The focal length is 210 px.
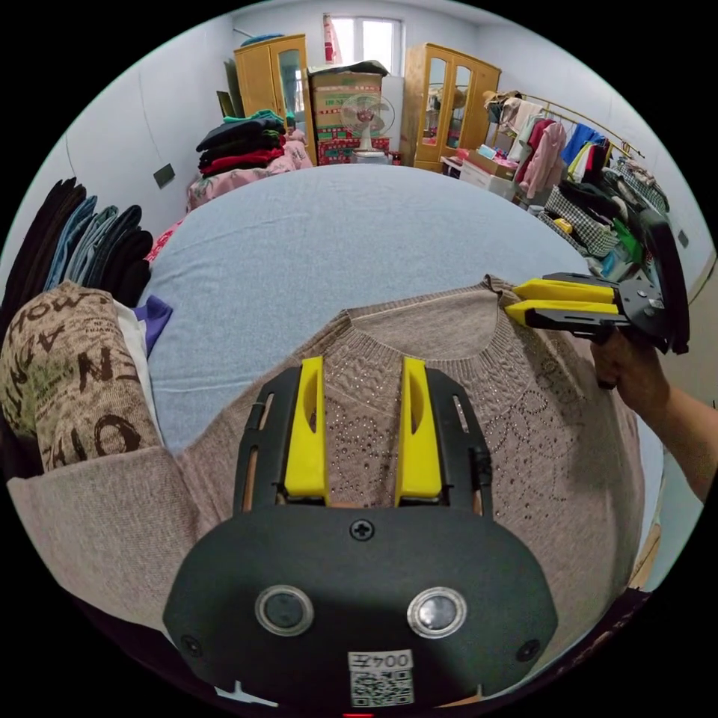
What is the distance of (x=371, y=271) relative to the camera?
22.0cm

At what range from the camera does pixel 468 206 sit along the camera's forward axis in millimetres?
302

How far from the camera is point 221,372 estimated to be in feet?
0.570

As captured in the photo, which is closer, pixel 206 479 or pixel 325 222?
pixel 206 479

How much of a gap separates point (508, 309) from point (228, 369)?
0.949 feet

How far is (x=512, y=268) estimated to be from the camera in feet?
0.753

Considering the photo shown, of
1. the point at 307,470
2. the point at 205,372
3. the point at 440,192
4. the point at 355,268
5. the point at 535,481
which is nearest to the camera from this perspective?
the point at 307,470

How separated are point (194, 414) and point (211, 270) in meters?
0.203

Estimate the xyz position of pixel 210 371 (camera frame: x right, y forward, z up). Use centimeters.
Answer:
(-14.6, 17.5, -0.6)

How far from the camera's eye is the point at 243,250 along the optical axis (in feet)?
0.812

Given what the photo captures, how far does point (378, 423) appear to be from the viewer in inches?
5.96

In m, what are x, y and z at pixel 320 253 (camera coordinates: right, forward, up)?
(-0.049, 0.235, 0.135)

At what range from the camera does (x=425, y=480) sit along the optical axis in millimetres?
64

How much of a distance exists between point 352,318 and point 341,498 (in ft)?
0.484

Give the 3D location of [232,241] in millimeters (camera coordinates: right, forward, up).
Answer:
(-199, 260, 191)

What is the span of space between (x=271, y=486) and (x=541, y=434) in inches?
8.33

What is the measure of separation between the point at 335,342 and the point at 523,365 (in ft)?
0.592

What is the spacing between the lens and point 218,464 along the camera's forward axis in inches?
5.37

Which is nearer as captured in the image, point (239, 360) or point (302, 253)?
point (239, 360)

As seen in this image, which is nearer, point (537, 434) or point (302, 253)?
point (537, 434)

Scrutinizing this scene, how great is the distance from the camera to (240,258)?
0.790ft

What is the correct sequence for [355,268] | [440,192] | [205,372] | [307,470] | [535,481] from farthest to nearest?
[440,192]
[355,268]
[205,372]
[535,481]
[307,470]

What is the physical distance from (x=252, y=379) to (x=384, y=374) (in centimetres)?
11.3
